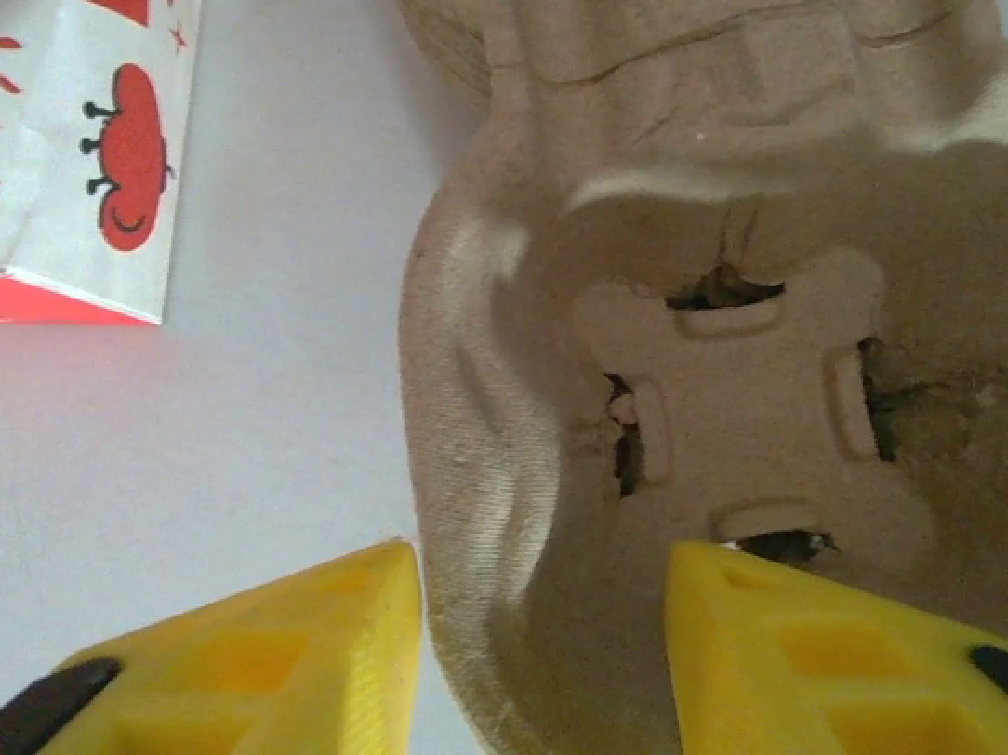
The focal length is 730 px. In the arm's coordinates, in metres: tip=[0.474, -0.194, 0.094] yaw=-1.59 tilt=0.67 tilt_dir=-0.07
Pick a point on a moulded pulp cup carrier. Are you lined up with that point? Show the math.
Moulded pulp cup carrier: pixel (752, 328)
Where the gripper would land if lowered vertically: (541, 577)
Error right in the image ~ 0.041 m
Error up in the image ~ 0.039 m
Image right, in the arm's axes = (cos(yaw), sin(yaw)) = (cos(-1.59), sin(-1.59)) = (-0.019, -1.000)
Image up, in the arm's axes = (-sin(yaw), cos(yaw)) = (1.000, -0.019)
Move = error right * image right + error up * image up = 0.041 * (-0.019, -1.000) + 0.039 * (1.000, -0.019) = (0.038, -0.042) m
New position = tip + move = (0.474, -0.194) + (0.038, -0.042) = (0.512, -0.236) m
Distance to move = sqrt(0.038**2 + (-0.042)**2) = 0.057 m
Lined up (within 0.02 m)? 0.057 >= 0.02, so no
